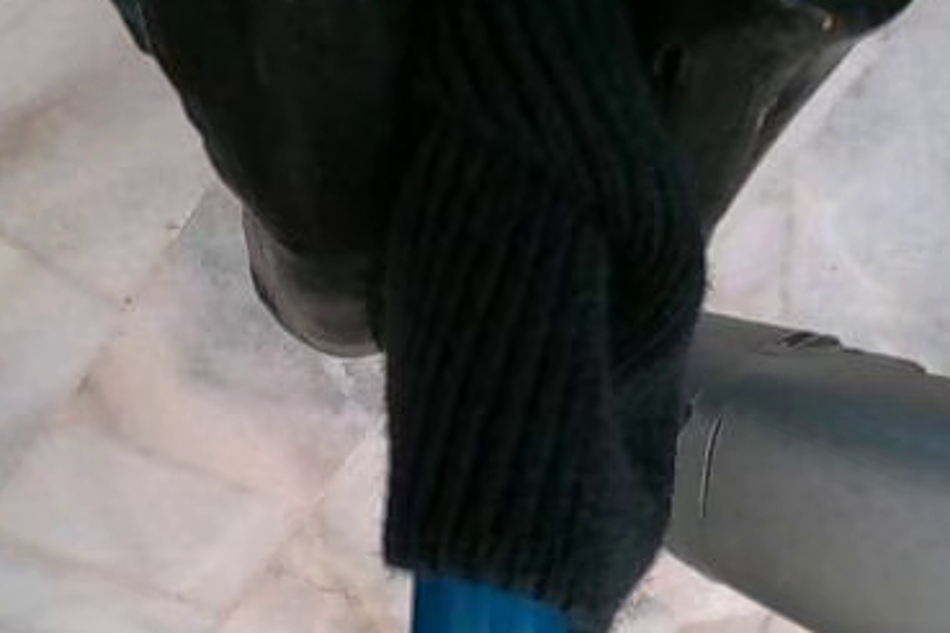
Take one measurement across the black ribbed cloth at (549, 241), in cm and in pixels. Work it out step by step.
Real size ≈ 1.8 cm
Edges: (393, 226), (700, 257)
Size in pixels = √((700 - 393)² + (257 - 226)²) = 309 px
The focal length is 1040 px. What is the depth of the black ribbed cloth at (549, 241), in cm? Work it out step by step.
Distance from the camera = focal length × real size / size in pixels = 1040 × 1.8 / 309 = 6.1 cm
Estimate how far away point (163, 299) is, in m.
0.917
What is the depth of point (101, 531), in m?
1.010
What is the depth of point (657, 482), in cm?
7.1
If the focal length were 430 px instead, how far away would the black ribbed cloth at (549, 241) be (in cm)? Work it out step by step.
Distance from the camera = focal length × real size / size in pixels = 430 × 1.8 / 309 = 2.5 cm
